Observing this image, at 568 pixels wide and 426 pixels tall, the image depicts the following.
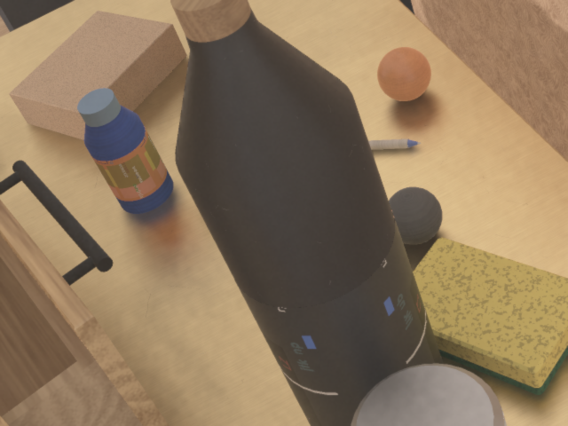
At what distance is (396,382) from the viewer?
1.667ft

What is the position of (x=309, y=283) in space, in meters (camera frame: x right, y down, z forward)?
(0.012, 0.033, 0.487)

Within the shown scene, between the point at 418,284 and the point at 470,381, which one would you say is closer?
the point at 470,381

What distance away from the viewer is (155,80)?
3.123 ft

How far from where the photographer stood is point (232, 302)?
73.5 centimetres

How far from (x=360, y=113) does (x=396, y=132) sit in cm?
4.4

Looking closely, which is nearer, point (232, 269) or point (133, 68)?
point (232, 269)

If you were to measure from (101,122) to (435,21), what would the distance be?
587mm

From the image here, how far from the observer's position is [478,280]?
64.8cm

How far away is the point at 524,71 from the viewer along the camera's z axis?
1.05 m

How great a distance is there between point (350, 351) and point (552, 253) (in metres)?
0.21

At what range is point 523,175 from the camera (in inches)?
28.90

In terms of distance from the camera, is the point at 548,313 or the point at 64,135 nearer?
the point at 548,313

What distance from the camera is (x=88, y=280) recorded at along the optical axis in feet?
2.62

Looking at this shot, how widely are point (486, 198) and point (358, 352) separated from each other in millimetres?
243

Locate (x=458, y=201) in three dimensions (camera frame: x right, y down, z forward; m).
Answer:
(0.124, -0.009, 0.736)

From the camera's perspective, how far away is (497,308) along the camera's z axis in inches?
24.74

